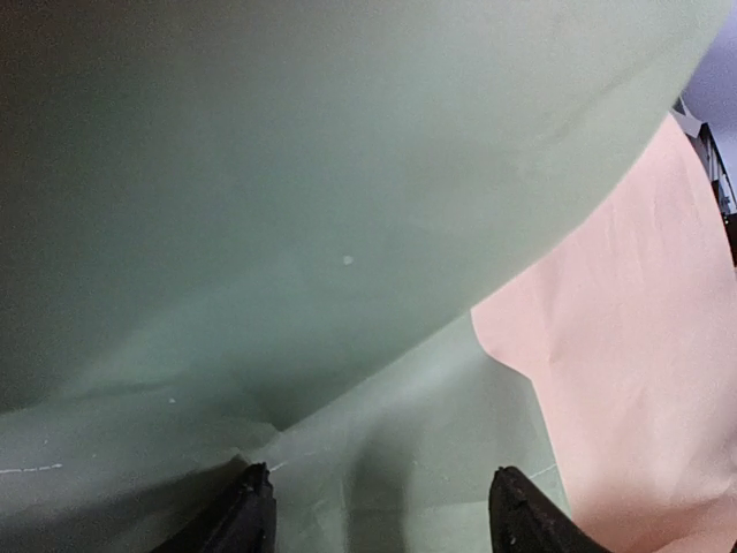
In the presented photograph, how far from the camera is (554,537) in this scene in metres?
0.058

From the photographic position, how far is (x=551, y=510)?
0.067m

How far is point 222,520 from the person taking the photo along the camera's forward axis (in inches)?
2.59

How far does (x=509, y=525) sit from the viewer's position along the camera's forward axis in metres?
0.080

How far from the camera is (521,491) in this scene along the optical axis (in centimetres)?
7.6

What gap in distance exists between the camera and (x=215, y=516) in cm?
6.6
